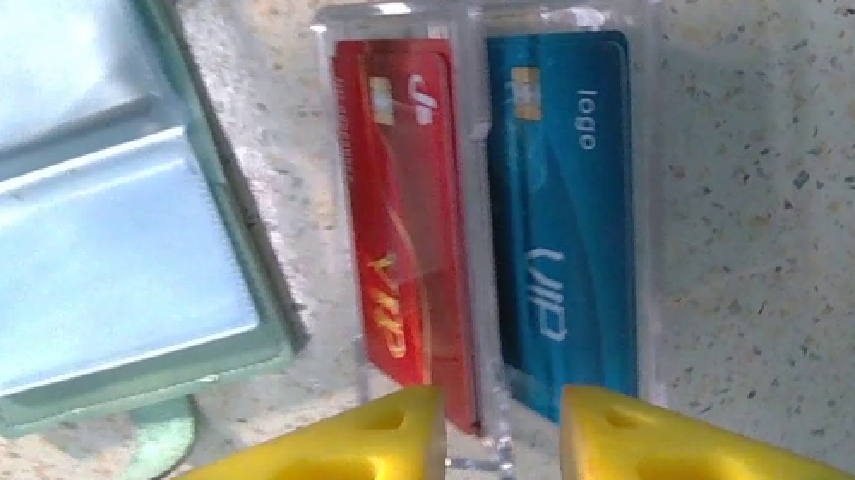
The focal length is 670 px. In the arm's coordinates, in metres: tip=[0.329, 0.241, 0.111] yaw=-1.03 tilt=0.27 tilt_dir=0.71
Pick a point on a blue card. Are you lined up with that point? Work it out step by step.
Blue card: at (568, 215)
Going straight down, the gripper lands at: (512, 282)
Gap right in the picture ≈ 0.011 m
Gap up in the picture ≈ 0.017 m
Picture right, in the arm's axes = (cos(yaw), sin(yaw)) = (cos(-1.03), sin(-1.03)) = (0.515, -0.857)
Picture up, in the arm's axes = (-sin(yaw), cos(yaw)) = (0.857, 0.515)
Move = gap right × picture right + gap up × picture up = 0.011 × (0.515, -0.857) + 0.017 × (0.857, 0.515) = (0.020, -0.001) m
New position = tip + move = (0.329, 0.241) + (0.020, -0.001) = (0.349, 0.240) m
Distance to move = √(0.020² + (-0.001)²) = 0.02002 m
Lined up (within 0.02 m)? 0.02002 ≥ 0.02, so no
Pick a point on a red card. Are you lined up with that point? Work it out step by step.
Red card: at (403, 215)
Going straight down, the gripper lands at: (512, 282)
Gap right in the picture ≈ -0.025 m
Gap up in the picture ≈ 0.013 m
Picture right, in the arm's axes = (cos(yaw), sin(yaw)) = (cos(-1.03), sin(-1.03)) = (0.515, -0.857)
Picture up, in the arm's axes = (-sin(yaw), cos(yaw)) = (0.857, 0.515)
Move = gap right × picture right + gap up × picture up = -0.025 × (0.515, -0.857) + 0.013 × (0.857, 0.515) = (-0.002, 0.028) m
New position = tip + move = (0.329, 0.241) + (-0.002, 0.028) = (0.327, 0.269) m
Distance to move = √((-0.002)² + 0.028²) = 0.028 m
Lined up (within 0.02 m)? 0.028 ≥ 0.02, so no
